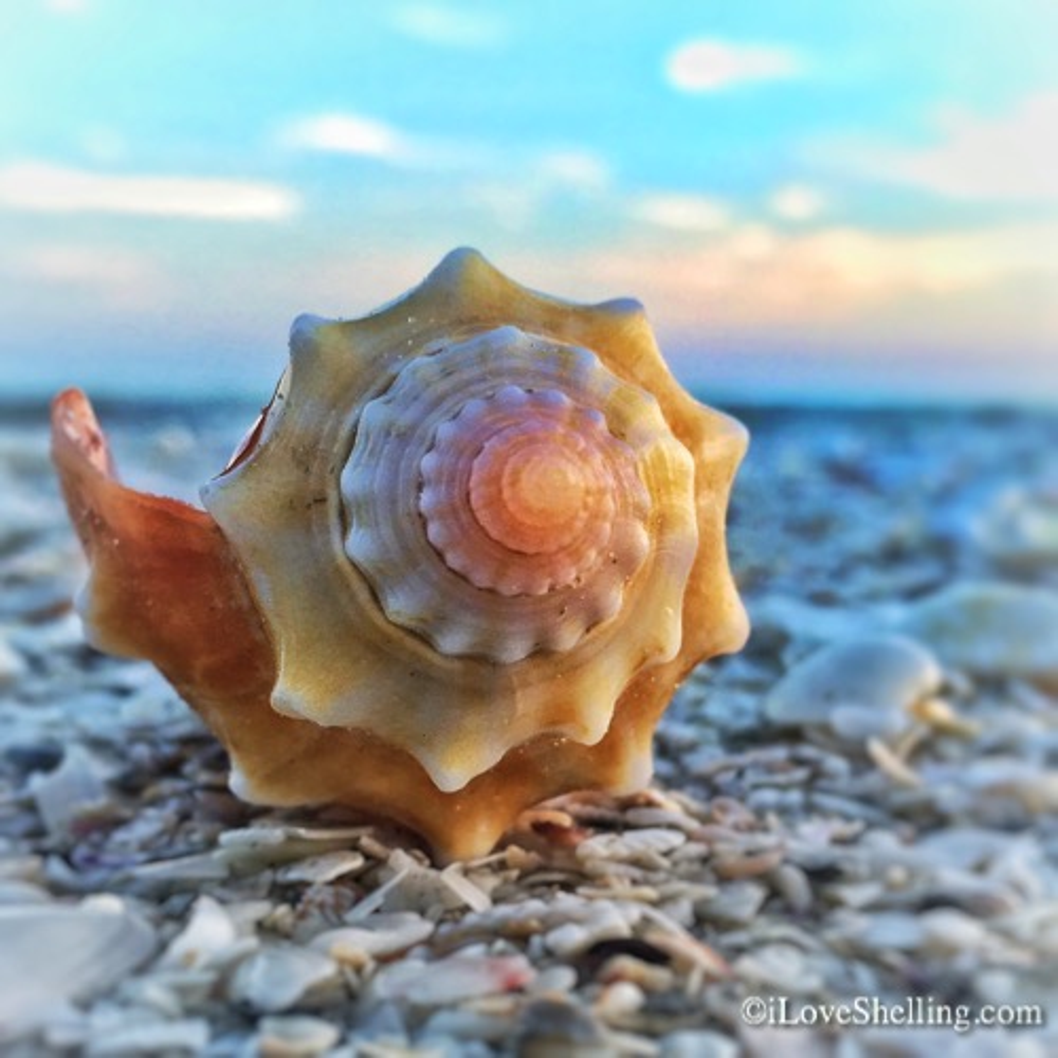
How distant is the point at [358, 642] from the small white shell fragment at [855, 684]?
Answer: 7.8 cm
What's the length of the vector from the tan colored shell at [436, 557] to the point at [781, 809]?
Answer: 5.5 cm
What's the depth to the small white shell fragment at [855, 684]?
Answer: 22.3 cm
